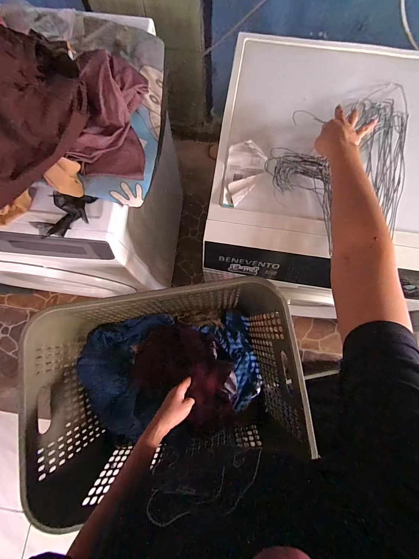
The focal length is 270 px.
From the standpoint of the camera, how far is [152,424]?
492 millimetres

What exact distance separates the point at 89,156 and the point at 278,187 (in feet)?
1.273

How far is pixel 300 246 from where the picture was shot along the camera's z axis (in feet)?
1.748

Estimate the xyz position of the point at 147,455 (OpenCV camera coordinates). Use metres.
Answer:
(-0.109, 0.307, 0.463)

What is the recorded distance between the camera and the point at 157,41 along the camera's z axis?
607 millimetres

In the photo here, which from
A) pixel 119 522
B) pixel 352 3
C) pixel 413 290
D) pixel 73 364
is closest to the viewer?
pixel 119 522

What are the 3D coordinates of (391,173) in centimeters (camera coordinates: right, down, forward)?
(37.1, -21.5, 54.1)

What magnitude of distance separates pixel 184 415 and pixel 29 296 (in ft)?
4.175

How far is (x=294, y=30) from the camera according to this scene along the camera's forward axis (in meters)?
0.943

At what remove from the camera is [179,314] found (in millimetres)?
792

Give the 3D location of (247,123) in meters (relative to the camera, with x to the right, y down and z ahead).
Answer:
(0.086, -0.352, 0.600)

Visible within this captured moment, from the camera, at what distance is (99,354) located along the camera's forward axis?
29.24 inches

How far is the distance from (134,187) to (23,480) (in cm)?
61.8

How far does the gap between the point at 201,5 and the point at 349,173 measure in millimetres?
1001

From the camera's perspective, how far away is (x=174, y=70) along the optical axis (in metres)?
1.153

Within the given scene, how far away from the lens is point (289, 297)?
919mm

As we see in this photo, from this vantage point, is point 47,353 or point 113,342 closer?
point 47,353

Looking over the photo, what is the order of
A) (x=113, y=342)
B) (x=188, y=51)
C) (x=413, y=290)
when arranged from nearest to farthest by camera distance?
1. (x=413, y=290)
2. (x=113, y=342)
3. (x=188, y=51)

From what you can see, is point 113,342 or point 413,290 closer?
point 413,290

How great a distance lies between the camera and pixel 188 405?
53.6 centimetres

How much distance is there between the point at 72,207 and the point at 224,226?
305 mm

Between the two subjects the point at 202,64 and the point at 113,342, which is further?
the point at 202,64

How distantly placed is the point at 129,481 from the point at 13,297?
1334mm
